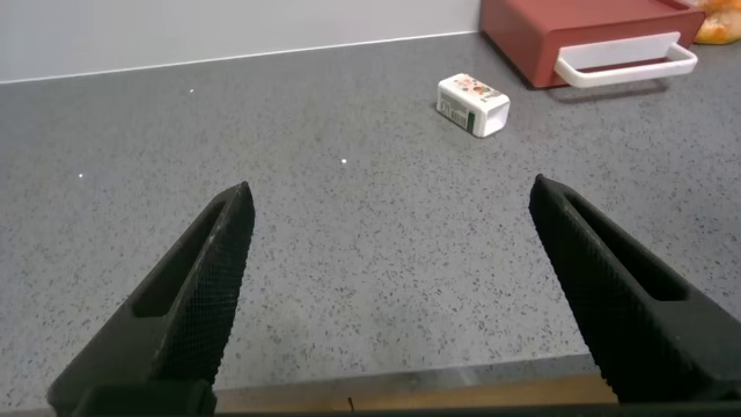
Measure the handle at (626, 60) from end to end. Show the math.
Physical span ≈ 15.4 cm
Endpoints: (555, 70), (689, 52)
Span in the image = √((689 − 555)² + (70 − 52)²) = 135 px
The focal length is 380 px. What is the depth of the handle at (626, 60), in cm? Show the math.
Depth = focal length × physical span ÷ span in the image = 380 × 15.4 ÷ 135 = 43.3 cm
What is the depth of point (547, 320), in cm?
27.1
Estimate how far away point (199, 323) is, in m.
0.077
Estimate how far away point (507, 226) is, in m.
0.336
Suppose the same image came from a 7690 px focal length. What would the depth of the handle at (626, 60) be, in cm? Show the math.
Depth = focal length × physical span ÷ span in the image = 7690 × 15.4 ÷ 135 = 877.2 cm
